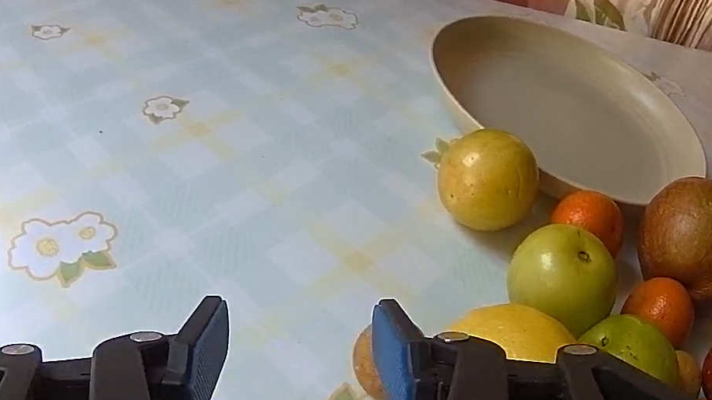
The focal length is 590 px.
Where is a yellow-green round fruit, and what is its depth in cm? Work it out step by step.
Pixel: (488, 180)
Endpoints: (473, 131), (503, 230)
Apparent span = √((503 - 473)² + (230 - 131)²) = 103 px
Real span ≈ 4.7 cm
Depth = focal length · real span / apparent span = 590 · 4.7 / 103 = 26.9 cm
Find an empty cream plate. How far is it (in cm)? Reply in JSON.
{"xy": [582, 107], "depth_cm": 37.3}
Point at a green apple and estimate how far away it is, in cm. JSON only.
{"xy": [562, 278], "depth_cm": 20.7}
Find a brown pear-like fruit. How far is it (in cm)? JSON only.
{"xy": [696, 235], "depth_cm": 21.5}
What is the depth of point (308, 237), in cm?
25.6
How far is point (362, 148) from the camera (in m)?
0.307
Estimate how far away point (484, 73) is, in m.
0.378
